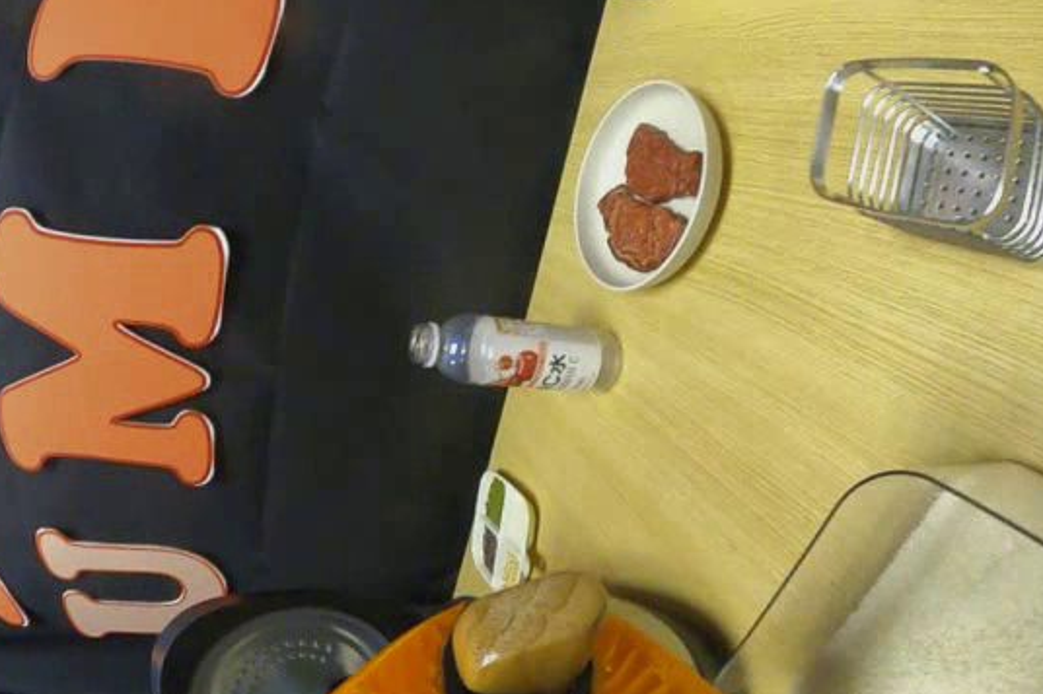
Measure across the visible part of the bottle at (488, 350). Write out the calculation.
Actual size ≈ 18.6 cm
Opposite edges: (409, 345), (618, 360)
Size in pixels = sqrt((618 - 409)^2 + (360 - 345)^2) = 210 px
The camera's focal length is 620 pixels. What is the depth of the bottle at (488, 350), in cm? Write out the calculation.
Depth = focal length * actual size / size in pixels = 620 * 18.6 / 210 = 54.9 cm
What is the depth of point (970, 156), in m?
0.23
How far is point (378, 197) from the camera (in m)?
0.69
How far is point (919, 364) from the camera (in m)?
0.27
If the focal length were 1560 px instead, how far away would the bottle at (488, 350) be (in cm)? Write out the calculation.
Depth = focal length * actual size / size in pixels = 1560 * 18.6 / 210 = 138.2 cm
